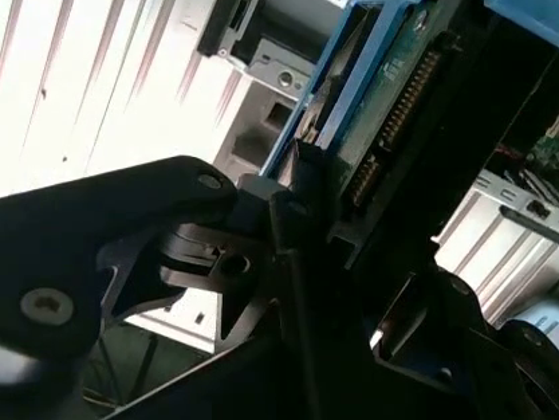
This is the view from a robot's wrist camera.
Is the distance from the camera to the disk at x=426, y=85 smaller than the distance from the camera to pixel x=548, y=258? Yes.
What's the z-distance of pixel x=200, y=275 from the camera? Around 10.9 cm.
Q: distance between pixel x=542, y=299 and the disk at x=426, y=85? Around 56.8 cm.
depth from camera for pixel x=59, y=336 Around 6.9 cm.
